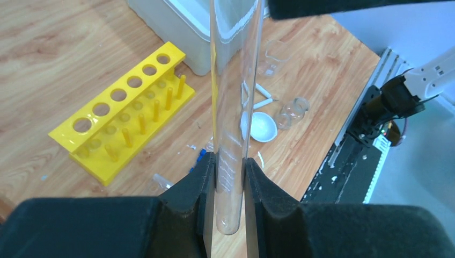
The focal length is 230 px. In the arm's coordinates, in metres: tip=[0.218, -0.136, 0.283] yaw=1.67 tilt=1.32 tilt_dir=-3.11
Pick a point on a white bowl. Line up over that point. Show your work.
White bowl: at (264, 131)
Going straight down, the gripper lands at: (190, 209)
Gap right in the picture ≈ 0.135 m
Gap up in the picture ≈ 0.156 m
Picture right, in the arm's axes = (cos(yaw), sin(yaw)) = (cos(1.67), sin(1.67)) = (-0.099, 0.995)
Picture up, in the arm's axes = (-sin(yaw), cos(yaw)) = (-0.995, -0.099)
Move = gap right * picture right + gap up * picture up = 0.135 * (-0.099, 0.995) + 0.156 * (-0.995, -0.099) = (-0.169, 0.119) m
Goal = tip + move = (0.218, -0.136) + (-0.169, 0.119) = (0.049, -0.017) m
Distance to move = sqrt((-0.169)^2 + 0.119^2) = 0.207 m
Lined up before moving (within 0.02 m)? 0.207 >= 0.02, so no
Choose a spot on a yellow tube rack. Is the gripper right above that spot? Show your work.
Yellow tube rack: at (147, 109)
Going straight down, the gripper lands at: (190, 209)
Gap right in the picture ≈ -0.094 m
Gap up in the picture ≈ 0.165 m
Picture right, in the arm's axes = (cos(yaw), sin(yaw)) = (cos(1.67), sin(1.67)) = (-0.099, 0.995)
Picture up, in the arm's axes = (-sin(yaw), cos(yaw)) = (-0.995, -0.099)
Move = gap right * picture right + gap up * picture up = -0.094 * (-0.099, 0.995) + 0.165 * (-0.995, -0.099) = (-0.155, -0.110) m
Goal = tip + move = (0.218, -0.136) + (-0.155, -0.110) = (0.063, -0.246) m
Distance to move = sqrt((-0.155)^2 + (-0.110)^2) = 0.190 m
Lined up (within 0.02 m)? 0.190 >= 0.02, so no
